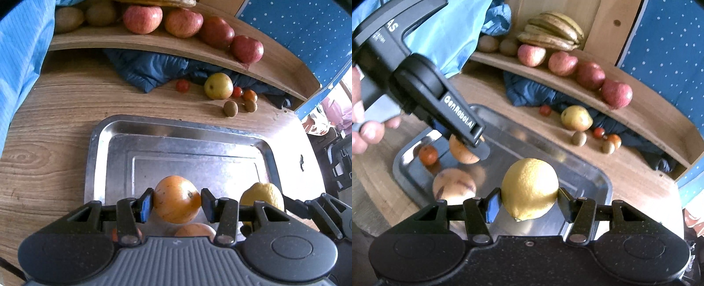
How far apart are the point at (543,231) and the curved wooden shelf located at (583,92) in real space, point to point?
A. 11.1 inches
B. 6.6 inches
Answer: A
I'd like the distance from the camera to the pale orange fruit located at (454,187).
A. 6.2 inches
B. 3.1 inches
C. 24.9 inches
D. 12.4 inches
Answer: A
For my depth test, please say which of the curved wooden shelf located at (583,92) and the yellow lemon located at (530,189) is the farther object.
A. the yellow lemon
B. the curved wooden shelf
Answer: B
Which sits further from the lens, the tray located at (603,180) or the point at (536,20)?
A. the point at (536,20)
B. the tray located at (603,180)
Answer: A
